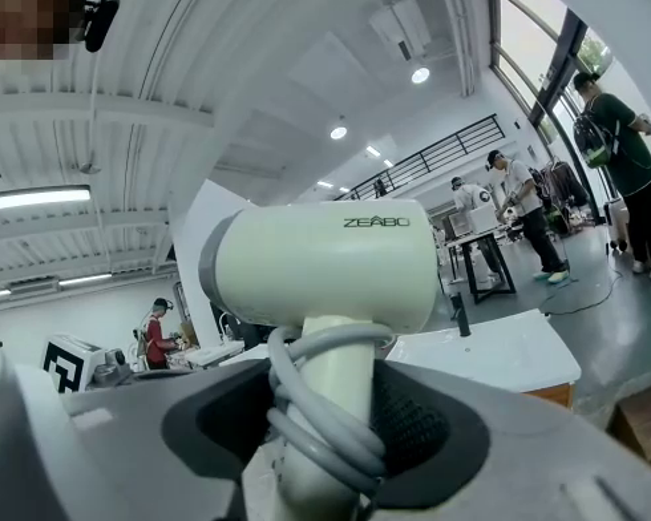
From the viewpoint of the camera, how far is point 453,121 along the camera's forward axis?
4.766m

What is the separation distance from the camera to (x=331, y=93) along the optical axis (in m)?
4.847

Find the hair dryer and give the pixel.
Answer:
[322, 265]

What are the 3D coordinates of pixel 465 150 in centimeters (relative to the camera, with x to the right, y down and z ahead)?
(402.4, -315.1, 467.1)

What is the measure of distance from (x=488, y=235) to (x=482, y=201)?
1090mm

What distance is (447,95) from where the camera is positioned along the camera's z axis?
4.537 meters

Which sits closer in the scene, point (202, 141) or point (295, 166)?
point (202, 141)

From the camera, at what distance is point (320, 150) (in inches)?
279.95

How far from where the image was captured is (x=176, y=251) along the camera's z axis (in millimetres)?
2344

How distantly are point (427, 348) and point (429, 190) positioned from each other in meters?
6.122

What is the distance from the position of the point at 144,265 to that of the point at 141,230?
6.323 feet

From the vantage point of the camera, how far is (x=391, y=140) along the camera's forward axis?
20.520 feet

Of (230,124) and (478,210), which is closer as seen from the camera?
(230,124)

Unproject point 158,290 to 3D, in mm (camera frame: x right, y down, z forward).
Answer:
(-4298, 770, 4275)

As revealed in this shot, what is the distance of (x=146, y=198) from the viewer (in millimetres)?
2091

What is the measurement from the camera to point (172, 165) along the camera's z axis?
181.7cm

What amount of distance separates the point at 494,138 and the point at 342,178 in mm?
5611
